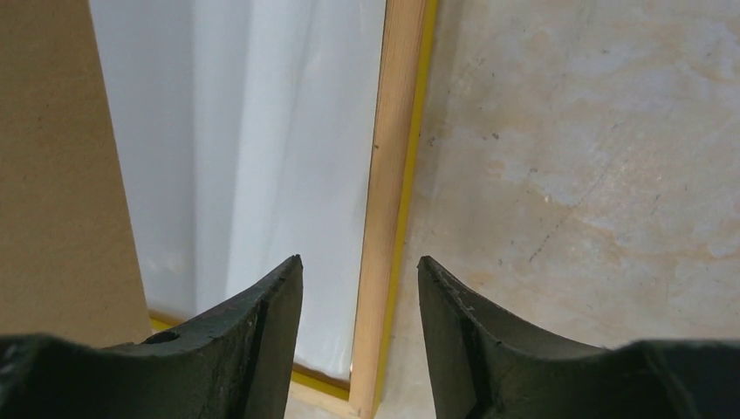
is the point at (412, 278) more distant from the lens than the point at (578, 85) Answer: Yes
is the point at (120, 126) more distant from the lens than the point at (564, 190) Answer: Yes
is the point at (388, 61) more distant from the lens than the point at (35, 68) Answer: Yes
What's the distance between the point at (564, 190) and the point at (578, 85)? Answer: 0.043 m
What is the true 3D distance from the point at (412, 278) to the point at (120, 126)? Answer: 0.201 m
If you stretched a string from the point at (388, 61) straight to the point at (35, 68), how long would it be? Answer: 0.117 m
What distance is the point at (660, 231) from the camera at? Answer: 0.154 m
